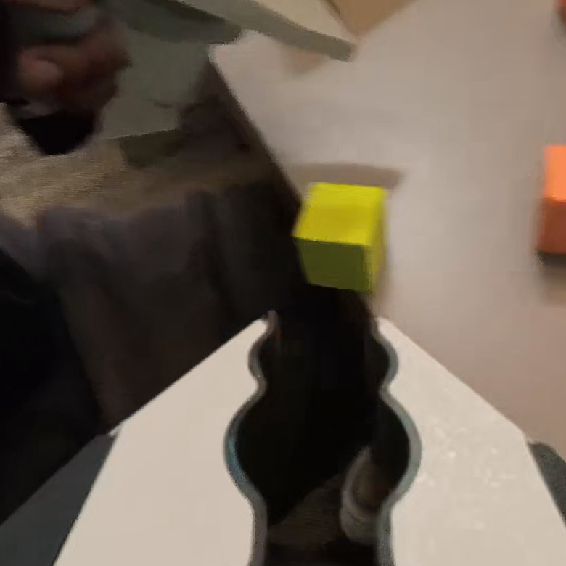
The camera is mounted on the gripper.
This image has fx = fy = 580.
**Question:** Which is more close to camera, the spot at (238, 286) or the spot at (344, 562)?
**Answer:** That would be the spot at (344, 562).

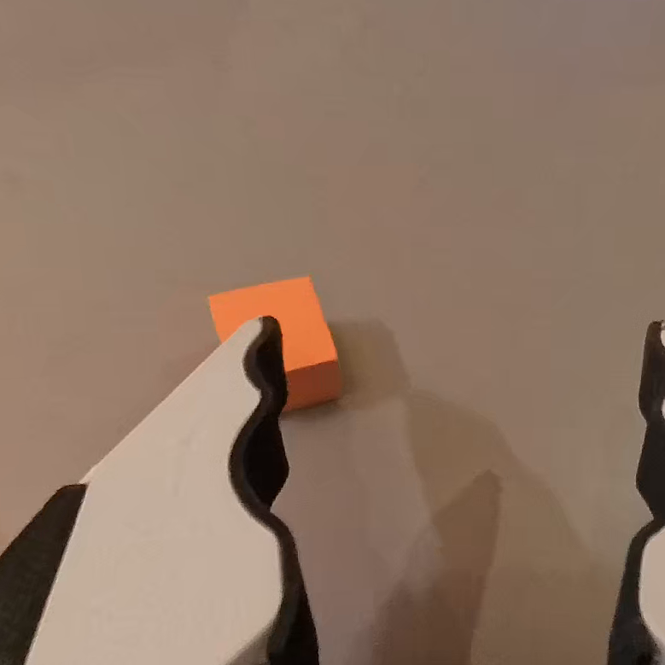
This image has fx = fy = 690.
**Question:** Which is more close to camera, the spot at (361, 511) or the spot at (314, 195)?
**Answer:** That would be the spot at (361, 511).

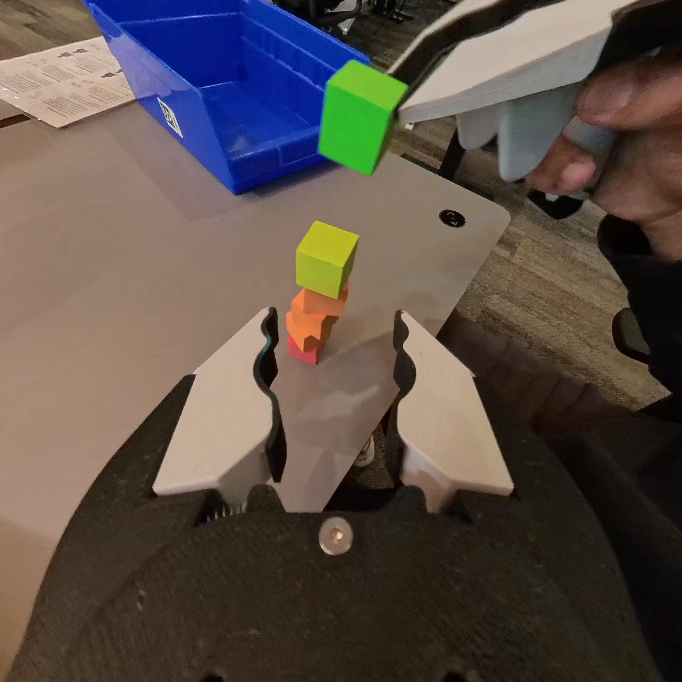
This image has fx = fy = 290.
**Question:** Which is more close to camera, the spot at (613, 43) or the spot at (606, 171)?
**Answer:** That would be the spot at (613, 43).

